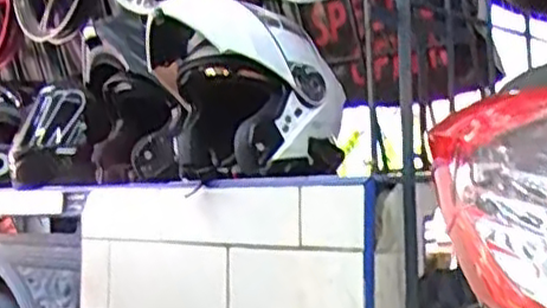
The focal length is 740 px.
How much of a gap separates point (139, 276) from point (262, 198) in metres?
0.38

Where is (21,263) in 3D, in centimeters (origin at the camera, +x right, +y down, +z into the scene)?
(-55.0, 24.0, 160.7)

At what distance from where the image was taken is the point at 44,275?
1.54 meters

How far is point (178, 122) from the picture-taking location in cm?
122.9

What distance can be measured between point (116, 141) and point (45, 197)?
186mm

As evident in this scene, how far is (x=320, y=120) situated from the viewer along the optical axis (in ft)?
3.66

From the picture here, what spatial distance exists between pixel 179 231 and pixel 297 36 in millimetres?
382

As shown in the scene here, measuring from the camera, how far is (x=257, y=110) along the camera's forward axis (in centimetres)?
111.4

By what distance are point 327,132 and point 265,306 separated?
0.28 metres

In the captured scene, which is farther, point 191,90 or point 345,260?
point 191,90

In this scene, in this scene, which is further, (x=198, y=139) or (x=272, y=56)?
(x=198, y=139)

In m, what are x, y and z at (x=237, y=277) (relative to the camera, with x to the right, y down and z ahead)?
(-0.054, 0.183, 1.099)

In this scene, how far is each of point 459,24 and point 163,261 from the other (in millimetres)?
626

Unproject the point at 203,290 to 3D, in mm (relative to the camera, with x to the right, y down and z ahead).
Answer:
(-117, 227, 1229)

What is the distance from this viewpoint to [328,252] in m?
1.02

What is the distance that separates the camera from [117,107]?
132.2cm

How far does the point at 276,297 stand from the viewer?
1.06 meters

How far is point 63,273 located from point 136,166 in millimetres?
365

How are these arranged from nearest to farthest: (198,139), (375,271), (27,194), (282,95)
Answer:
(375,271) → (282,95) → (198,139) → (27,194)

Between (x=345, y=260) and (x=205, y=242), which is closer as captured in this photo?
(x=345, y=260)

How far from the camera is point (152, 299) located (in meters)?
1.32

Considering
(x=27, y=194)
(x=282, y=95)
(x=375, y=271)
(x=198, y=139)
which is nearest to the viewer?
(x=375, y=271)

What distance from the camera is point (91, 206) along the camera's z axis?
52.83 inches
